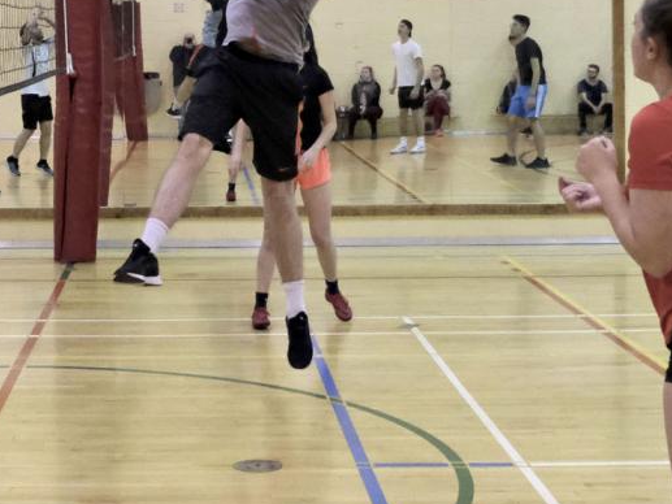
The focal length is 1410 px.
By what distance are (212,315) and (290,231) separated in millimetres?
2687

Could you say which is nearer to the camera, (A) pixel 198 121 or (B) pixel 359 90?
(A) pixel 198 121

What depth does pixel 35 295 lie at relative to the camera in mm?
8933

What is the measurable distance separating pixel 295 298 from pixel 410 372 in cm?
124

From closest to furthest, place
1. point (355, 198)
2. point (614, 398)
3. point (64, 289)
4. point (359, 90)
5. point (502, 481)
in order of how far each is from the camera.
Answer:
point (502, 481), point (614, 398), point (64, 289), point (355, 198), point (359, 90)

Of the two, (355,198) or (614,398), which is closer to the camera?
(614,398)

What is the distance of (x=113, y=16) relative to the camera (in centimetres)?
1175

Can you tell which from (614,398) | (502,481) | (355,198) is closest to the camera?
(502,481)

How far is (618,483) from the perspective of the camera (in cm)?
523

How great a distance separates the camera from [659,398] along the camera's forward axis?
6.46m

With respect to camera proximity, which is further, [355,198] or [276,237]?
[355,198]

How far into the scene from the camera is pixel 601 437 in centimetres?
587

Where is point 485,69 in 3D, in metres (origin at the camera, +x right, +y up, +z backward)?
(1.38, 1.70, -13.24)

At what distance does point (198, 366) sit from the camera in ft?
22.9

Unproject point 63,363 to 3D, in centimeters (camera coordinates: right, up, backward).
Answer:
(-137, -56, -703)

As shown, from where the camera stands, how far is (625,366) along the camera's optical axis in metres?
7.21

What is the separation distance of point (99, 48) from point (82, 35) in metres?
0.15

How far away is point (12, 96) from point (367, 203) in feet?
11.3

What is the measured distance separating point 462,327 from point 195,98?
302 cm

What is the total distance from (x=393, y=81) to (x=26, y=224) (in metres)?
4.30

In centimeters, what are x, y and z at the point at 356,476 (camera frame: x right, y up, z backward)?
(7, -80, -522)

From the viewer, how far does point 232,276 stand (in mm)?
9794

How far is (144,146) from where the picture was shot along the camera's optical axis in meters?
14.0
